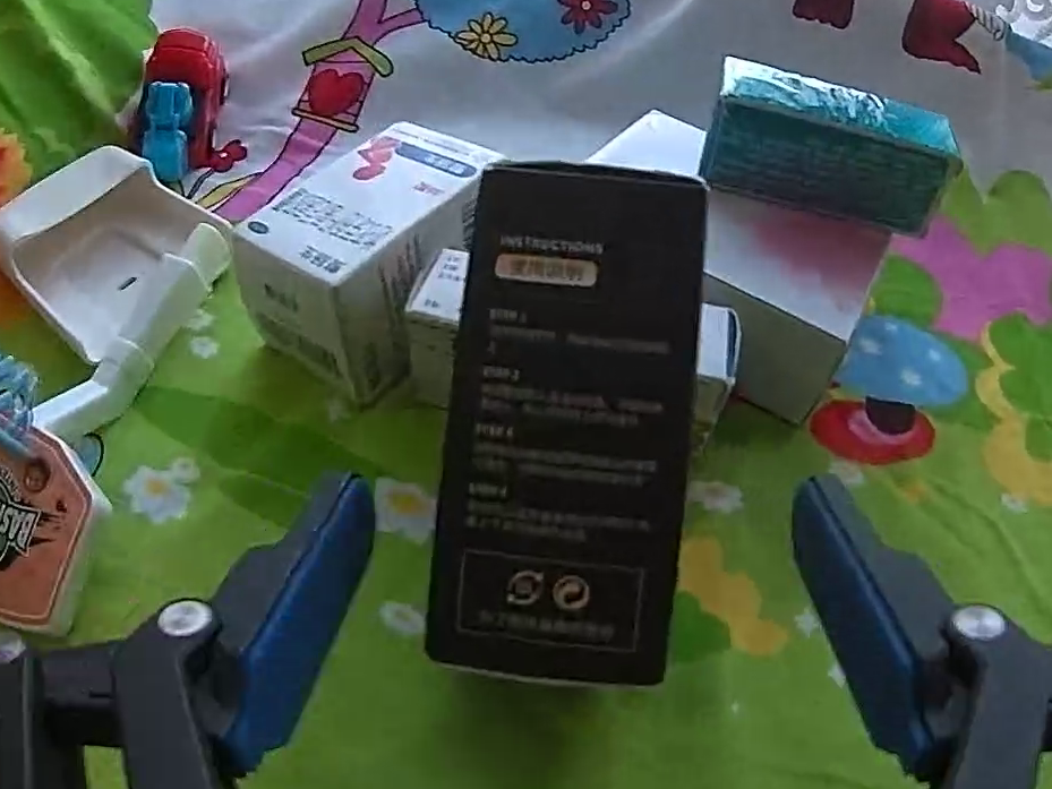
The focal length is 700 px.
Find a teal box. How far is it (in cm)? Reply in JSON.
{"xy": [824, 145], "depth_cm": 16.7}
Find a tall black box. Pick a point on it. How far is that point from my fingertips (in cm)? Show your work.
Where the fingertips would meet: at (588, 495), depth ≈ 12.9 cm
Tall black box: at (575, 405), depth ≈ 10.1 cm
Forward = object depth − fingertip depth = 10.1 − 12.9 = -2.8 cm
Right of the fingertips ≈ -0.2 cm
Down from the fingertips ≈ -2.2 cm
Straight-line distance = √(forward² + right² + down²) = √((-2.8)² + (-0.2)² + (-2.2)²) = 3.6 cm
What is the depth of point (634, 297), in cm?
10.3
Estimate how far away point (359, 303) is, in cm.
14.8
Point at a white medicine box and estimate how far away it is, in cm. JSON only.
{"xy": [338, 269], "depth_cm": 14.4}
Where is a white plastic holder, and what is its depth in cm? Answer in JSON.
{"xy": [111, 258], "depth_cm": 19.2}
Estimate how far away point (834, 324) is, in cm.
15.4
